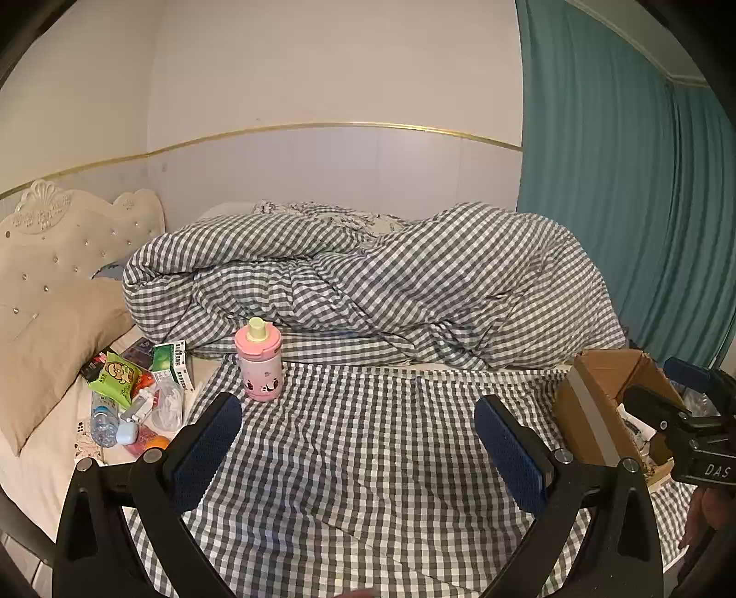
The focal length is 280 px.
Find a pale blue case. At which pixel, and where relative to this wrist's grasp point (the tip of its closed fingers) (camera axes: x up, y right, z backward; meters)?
(127, 432), offset (-0.179, -0.417, -0.225)

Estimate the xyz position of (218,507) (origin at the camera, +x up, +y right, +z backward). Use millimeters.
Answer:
(-269, -194, -295)

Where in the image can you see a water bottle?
(103,420)

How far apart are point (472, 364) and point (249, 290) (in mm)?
501

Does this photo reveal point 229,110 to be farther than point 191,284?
Yes

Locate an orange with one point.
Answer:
(160,443)

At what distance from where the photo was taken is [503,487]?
1.102 feet

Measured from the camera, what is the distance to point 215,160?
1.173m

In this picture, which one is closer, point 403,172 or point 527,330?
point 527,330

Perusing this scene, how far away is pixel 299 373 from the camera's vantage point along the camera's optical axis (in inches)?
22.46

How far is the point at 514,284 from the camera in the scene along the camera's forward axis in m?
0.531

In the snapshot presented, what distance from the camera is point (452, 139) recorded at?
3.541 ft

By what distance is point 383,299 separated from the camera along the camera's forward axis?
0.527m

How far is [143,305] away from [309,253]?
39.7 cm

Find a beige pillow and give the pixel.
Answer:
(50, 350)

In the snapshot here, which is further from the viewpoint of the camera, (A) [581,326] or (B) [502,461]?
(A) [581,326]

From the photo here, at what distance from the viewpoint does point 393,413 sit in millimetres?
487

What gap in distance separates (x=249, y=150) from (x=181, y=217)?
1.833 feet

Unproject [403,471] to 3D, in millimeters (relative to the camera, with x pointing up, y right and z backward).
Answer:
(-236, 70, -379)

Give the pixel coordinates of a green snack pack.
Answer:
(115, 375)

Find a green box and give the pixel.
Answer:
(170, 356)

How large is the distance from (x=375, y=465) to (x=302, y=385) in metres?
0.228

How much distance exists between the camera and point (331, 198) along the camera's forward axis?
4.143 feet
